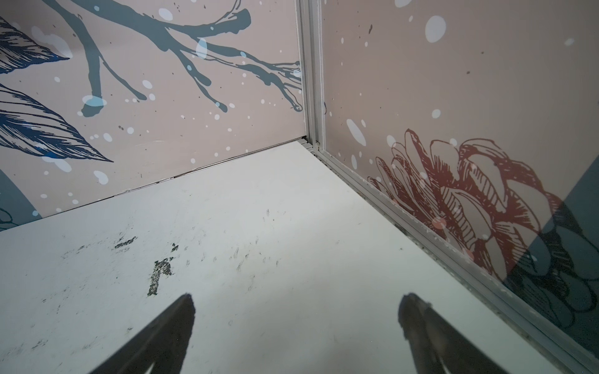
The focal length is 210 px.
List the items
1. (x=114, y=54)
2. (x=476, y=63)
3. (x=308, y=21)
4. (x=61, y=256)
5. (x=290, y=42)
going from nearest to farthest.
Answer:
(x=476, y=63)
(x=61, y=256)
(x=114, y=54)
(x=308, y=21)
(x=290, y=42)

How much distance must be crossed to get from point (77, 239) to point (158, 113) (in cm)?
23.2

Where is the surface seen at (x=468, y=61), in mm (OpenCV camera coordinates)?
(165, -111, 204)

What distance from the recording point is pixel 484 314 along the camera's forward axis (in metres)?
0.183

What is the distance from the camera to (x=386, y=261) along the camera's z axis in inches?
9.11

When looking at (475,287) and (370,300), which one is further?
(475,287)

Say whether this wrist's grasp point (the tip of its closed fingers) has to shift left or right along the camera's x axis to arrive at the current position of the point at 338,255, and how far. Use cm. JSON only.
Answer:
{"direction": "right", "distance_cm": 4.8}

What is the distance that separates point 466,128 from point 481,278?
0.168 m

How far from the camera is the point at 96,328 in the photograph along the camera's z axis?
206 millimetres

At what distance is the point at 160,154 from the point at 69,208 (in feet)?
0.617

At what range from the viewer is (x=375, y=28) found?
29.1 cm

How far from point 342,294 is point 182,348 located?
0.520 feet

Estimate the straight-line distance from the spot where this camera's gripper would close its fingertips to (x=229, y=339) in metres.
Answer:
0.137

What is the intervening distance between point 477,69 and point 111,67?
1.679 feet

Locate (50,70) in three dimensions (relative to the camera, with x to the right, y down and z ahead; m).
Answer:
(-0.383, -0.165, 0.323)

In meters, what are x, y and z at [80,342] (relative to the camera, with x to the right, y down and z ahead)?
(-0.207, 0.140, 0.197)

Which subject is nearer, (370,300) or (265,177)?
(370,300)

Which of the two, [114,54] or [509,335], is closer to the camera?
[509,335]

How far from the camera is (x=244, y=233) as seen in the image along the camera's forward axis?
0.285 meters

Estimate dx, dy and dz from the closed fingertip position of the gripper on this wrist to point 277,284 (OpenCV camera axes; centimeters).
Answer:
(-2.1, 5.0, 12.9)

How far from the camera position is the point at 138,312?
21.4 centimetres

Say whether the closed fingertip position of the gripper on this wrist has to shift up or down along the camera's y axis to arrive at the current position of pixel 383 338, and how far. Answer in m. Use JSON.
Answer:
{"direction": "down", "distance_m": 0.072}

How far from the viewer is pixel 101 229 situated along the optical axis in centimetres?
32.0

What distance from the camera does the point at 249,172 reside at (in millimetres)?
404

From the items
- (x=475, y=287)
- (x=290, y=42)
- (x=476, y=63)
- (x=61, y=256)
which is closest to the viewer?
(x=476, y=63)

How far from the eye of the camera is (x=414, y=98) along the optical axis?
10.58 inches

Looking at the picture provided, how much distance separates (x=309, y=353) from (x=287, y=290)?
5.6cm
